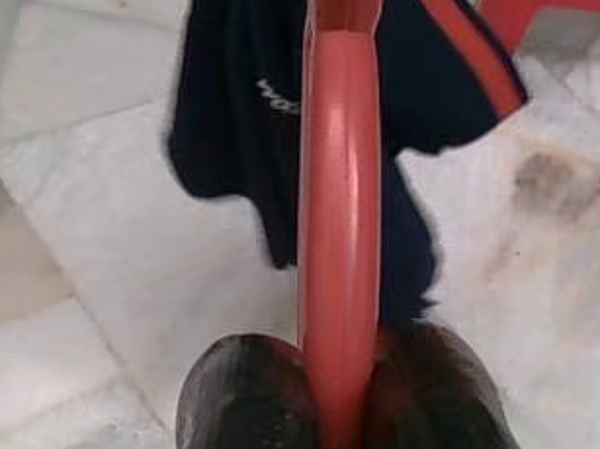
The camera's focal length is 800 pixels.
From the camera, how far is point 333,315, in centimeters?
9.2 centimeters.
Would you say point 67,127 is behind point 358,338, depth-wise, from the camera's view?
Yes.
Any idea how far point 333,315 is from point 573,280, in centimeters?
87.6 centimeters.
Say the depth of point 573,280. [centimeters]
91.1 centimeters.
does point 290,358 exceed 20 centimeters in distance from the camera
No.
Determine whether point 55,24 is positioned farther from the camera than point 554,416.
Yes.
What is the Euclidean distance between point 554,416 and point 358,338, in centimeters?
81.7 centimeters.
